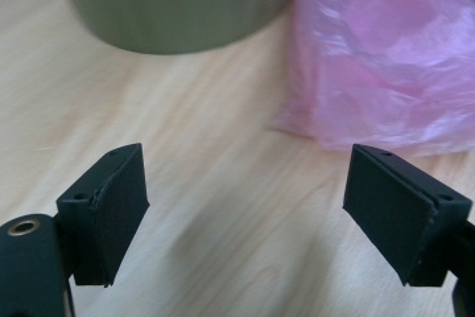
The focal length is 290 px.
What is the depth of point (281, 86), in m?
0.160
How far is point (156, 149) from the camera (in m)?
0.143
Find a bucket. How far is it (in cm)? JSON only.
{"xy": [173, 23], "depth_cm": 15.8}
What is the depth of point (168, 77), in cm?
16.8
